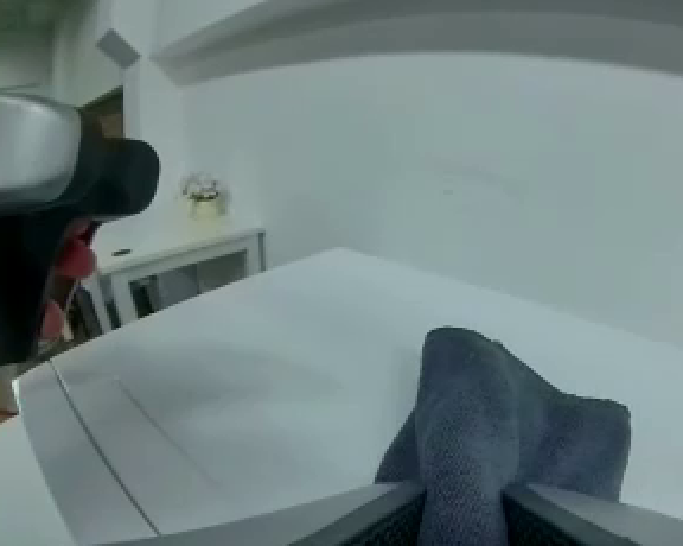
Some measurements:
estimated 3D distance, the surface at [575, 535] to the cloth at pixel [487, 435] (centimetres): 4.6
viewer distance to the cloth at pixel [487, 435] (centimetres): 9.9
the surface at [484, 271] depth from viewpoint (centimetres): 78.5
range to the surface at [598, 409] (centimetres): 10.4
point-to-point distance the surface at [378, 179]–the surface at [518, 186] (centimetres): 39.2
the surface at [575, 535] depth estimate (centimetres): 5.4
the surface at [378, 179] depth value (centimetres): 96.0
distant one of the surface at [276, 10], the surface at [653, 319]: surface at [276, 10]
